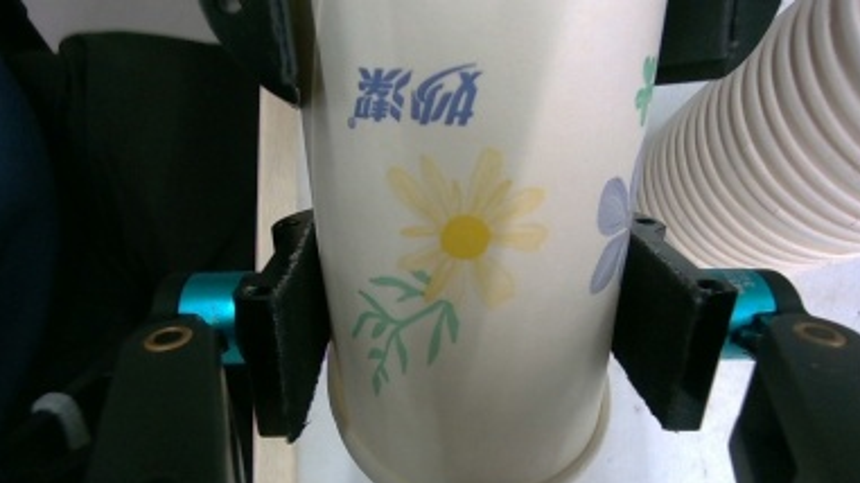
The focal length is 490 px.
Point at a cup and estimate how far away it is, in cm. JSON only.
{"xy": [479, 100], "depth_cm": 6.5}
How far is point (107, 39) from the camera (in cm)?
31.3
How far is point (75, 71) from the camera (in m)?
0.30
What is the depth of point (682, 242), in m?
0.17
